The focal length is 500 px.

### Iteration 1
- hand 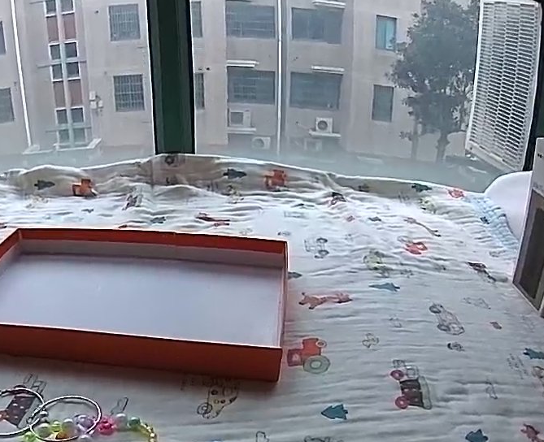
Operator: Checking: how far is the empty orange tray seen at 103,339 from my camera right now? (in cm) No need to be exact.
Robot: ~34 cm
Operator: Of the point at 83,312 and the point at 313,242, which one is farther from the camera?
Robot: the point at 313,242
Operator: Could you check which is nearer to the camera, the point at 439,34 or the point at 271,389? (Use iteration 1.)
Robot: the point at 271,389

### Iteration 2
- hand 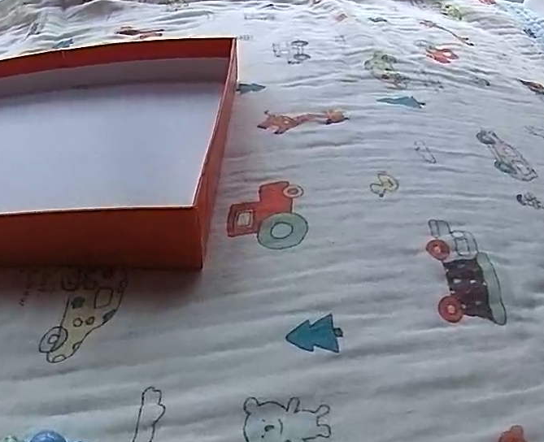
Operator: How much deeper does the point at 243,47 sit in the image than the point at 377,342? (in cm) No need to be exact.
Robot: ~21 cm
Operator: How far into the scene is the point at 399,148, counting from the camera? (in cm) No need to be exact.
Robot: ~26 cm
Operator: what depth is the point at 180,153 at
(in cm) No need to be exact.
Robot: ~25 cm
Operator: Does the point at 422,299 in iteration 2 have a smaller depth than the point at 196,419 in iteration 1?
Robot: yes
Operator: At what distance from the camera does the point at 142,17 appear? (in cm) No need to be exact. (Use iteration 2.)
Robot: ~43 cm

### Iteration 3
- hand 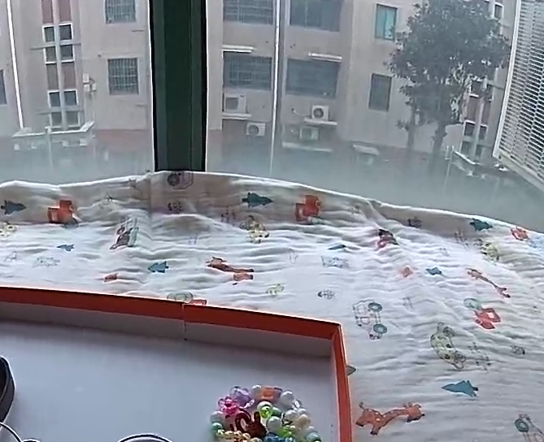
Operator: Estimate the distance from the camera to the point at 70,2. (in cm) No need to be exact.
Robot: ~50 cm
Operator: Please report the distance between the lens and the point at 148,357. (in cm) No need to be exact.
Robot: ~34 cm
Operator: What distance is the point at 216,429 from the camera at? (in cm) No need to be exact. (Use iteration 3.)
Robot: ~28 cm
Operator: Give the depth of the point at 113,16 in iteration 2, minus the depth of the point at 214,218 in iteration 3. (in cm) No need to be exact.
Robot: -9 cm
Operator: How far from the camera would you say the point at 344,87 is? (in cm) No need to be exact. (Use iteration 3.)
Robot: ~58 cm
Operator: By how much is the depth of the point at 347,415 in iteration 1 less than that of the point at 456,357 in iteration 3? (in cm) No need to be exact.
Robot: 6 cm
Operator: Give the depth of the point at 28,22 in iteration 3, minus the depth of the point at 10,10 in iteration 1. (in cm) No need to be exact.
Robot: -14 cm
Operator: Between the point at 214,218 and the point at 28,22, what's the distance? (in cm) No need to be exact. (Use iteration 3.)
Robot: ~31 cm
